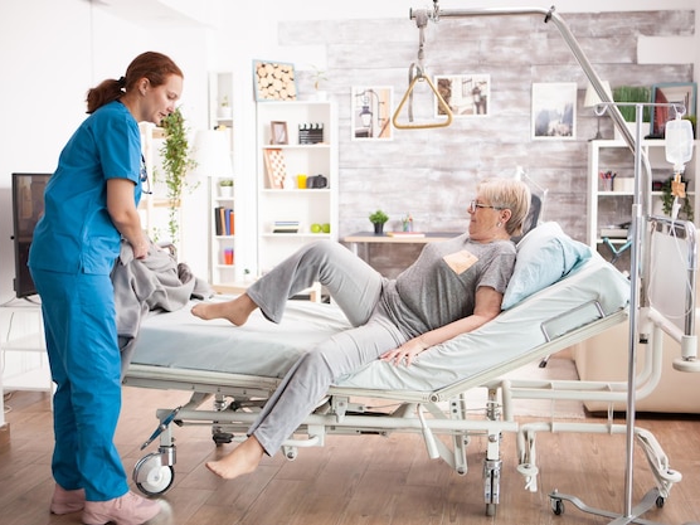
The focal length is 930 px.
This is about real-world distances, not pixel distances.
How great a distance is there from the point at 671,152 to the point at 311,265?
1190 millimetres

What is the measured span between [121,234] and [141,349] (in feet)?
1.27

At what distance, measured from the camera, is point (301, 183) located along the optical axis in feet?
23.1

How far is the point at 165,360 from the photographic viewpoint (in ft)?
9.87

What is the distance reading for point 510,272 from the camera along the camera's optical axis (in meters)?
3.09

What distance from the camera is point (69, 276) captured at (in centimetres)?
277

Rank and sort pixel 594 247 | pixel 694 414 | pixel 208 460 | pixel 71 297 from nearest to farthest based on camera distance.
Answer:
pixel 71 297
pixel 208 460
pixel 694 414
pixel 594 247

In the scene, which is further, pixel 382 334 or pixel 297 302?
pixel 297 302

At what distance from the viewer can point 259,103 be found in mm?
7043

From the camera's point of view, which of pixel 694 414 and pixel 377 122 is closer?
pixel 694 414

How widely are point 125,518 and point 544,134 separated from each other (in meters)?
4.78

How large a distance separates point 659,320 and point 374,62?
4.58 meters

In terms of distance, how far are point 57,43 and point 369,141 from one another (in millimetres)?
2617

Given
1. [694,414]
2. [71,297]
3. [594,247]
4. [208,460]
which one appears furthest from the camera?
[594,247]

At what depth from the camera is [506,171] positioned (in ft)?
22.5

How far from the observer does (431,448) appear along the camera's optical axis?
287 centimetres

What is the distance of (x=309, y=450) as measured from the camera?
367 centimetres

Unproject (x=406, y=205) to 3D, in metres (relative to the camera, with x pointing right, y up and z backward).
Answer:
(0.42, 0.43, -7.04)

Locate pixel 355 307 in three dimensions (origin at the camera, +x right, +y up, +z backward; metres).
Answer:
(0.02, -0.16, -3.23)

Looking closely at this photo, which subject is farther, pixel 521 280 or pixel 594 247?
pixel 594 247

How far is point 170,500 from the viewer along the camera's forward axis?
310cm

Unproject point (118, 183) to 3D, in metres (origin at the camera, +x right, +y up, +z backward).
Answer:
(-0.69, 0.24, -2.76)

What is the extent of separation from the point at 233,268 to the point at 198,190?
2.19 feet
